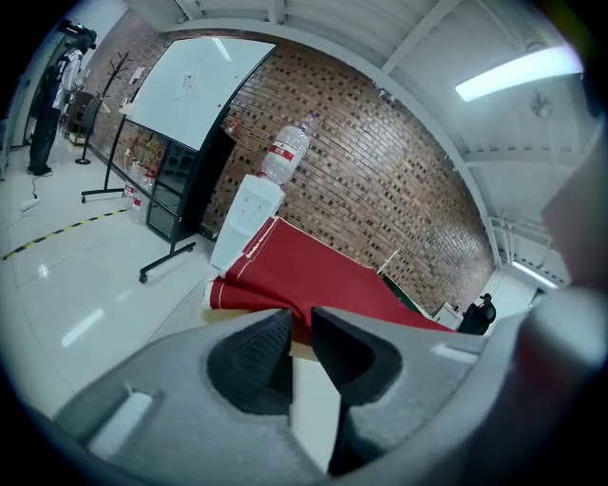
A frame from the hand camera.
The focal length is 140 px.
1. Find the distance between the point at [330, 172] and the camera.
1.29 metres
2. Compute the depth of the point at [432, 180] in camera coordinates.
1.34 metres
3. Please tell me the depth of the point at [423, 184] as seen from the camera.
1.35 metres
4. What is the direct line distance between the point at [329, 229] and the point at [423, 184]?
1.28 metres
